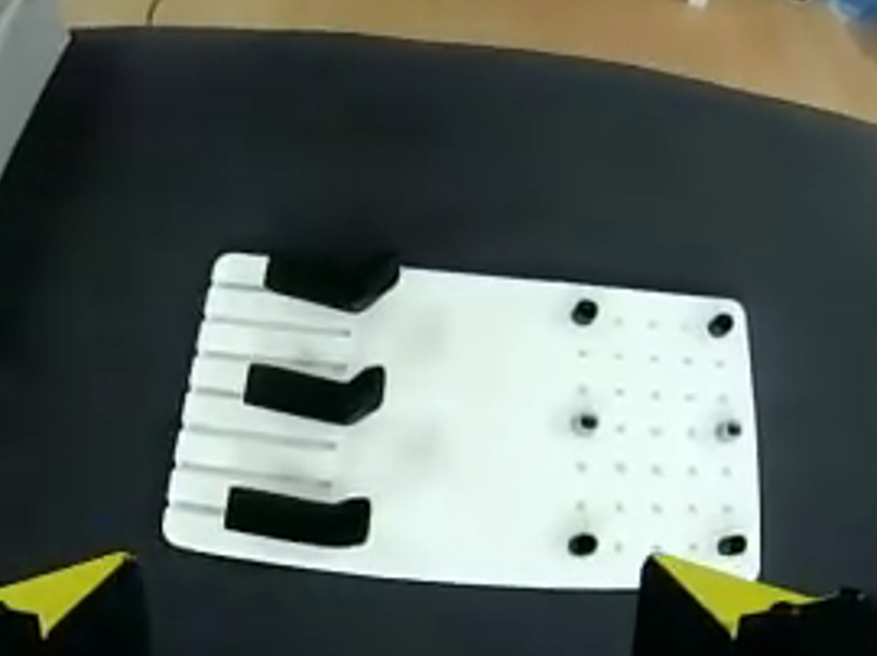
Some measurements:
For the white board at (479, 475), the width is 156 millimeters.
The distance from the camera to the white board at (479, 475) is 322 millimeters.
